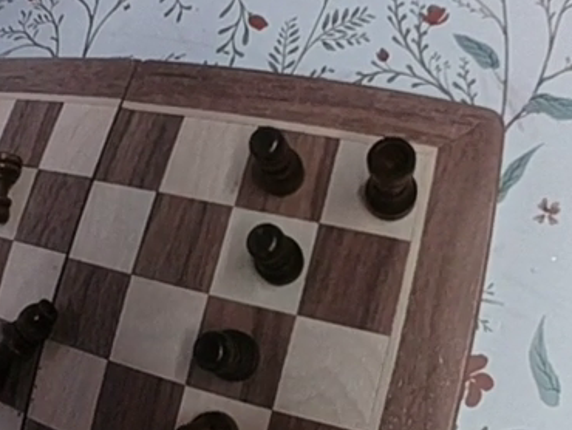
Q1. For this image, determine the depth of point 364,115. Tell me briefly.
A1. Point 364,115 sits 7.0 inches from the camera.

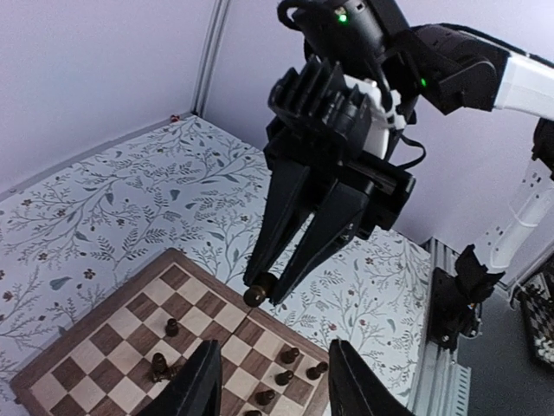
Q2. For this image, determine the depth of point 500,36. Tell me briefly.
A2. Point 500,36 sits 15.6 inches from the camera.

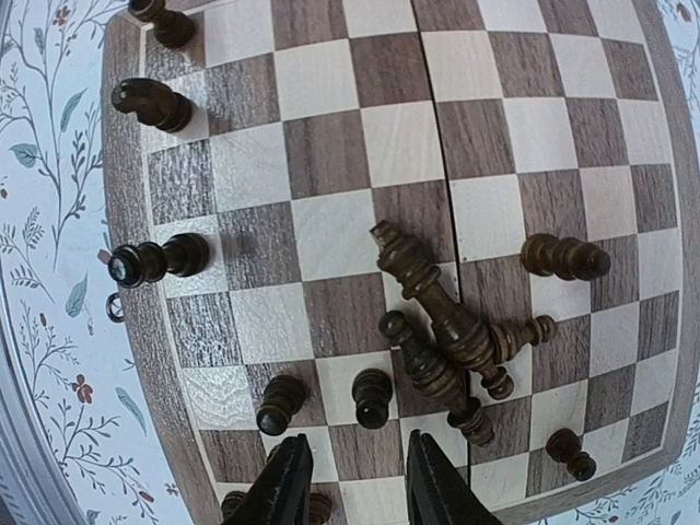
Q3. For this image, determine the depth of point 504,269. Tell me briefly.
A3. Point 504,269 sits 5.3 inches from the camera.

